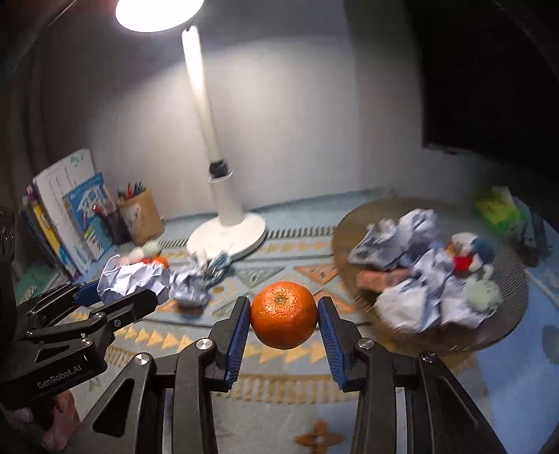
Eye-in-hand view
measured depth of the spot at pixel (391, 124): 341 millimetres
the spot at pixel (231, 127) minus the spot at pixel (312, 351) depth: 169 millimetres
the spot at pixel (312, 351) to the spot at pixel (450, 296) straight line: 171 millimetres
